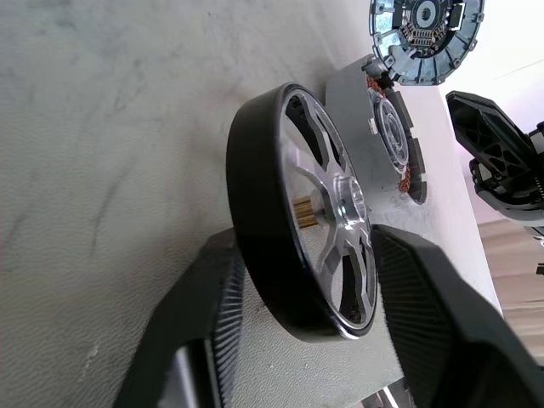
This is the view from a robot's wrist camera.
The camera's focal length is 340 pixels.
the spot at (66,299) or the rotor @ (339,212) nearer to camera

Comparing the spot at (66,299) with the rotor @ (339,212), the nearer to the camera is the spot at (66,299).

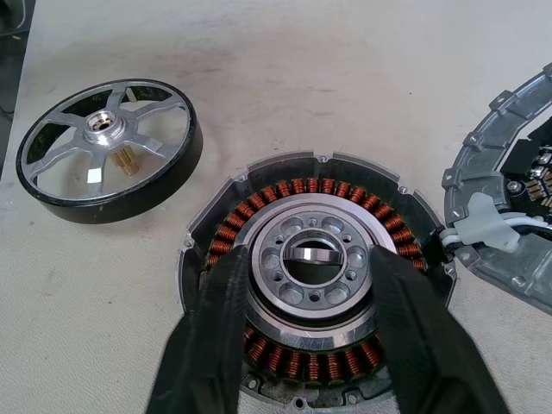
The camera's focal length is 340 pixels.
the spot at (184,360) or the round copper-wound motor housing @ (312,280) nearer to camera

Comparing the spot at (184,360) with the round copper-wound motor housing @ (312,280), the nearer to the camera is the spot at (184,360).

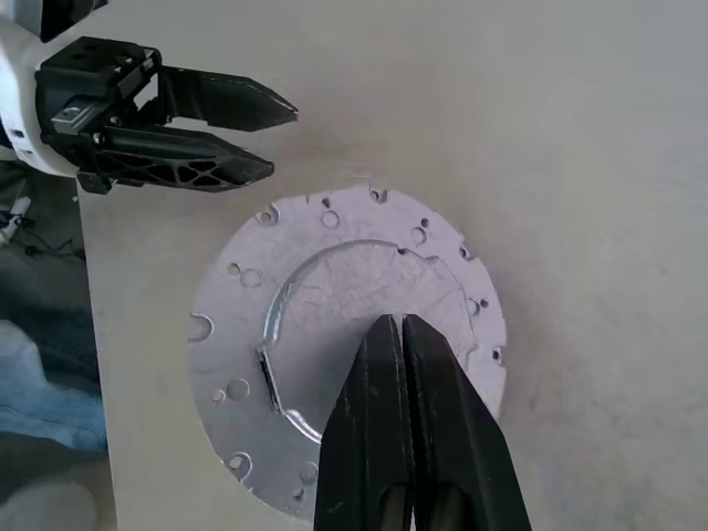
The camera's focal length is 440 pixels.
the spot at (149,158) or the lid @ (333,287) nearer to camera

Comparing the spot at (149,158) with the lid @ (333,287), the nearer to the camera is the lid @ (333,287).

